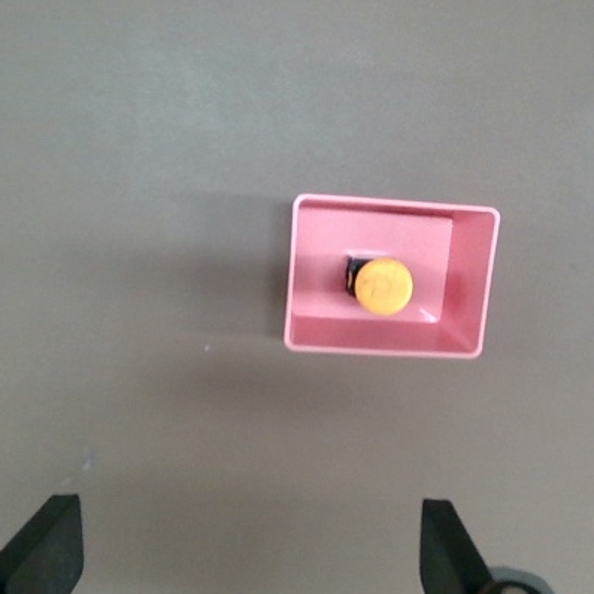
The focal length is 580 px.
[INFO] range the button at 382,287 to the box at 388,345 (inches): 2.3
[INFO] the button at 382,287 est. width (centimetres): 3.9
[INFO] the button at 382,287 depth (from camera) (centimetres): 39.0
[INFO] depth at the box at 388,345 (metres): 0.430
